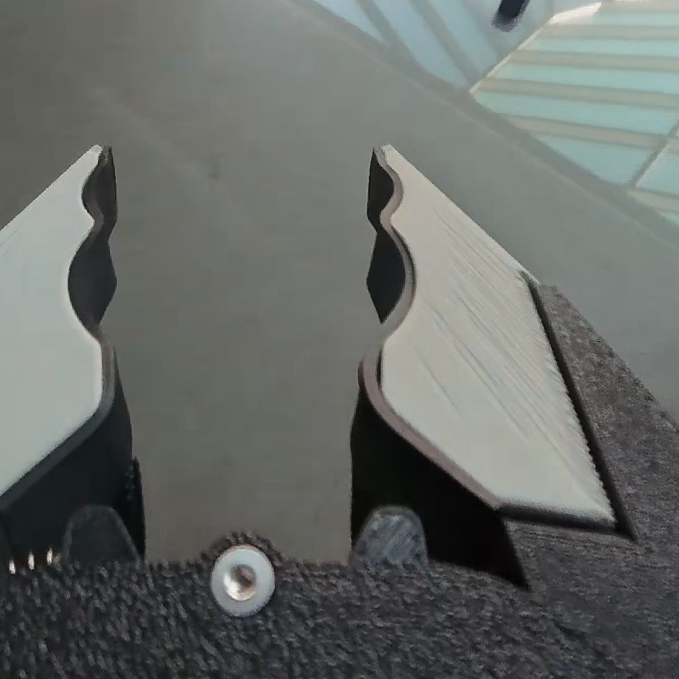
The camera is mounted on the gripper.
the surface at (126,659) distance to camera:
5.2 centimeters
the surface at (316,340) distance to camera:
19.5 centimeters
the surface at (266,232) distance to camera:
20.6 centimeters
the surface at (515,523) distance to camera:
7.0 centimeters
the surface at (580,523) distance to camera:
7.1 centimeters
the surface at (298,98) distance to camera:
23.1 centimeters
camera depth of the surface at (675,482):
7.6 centimeters
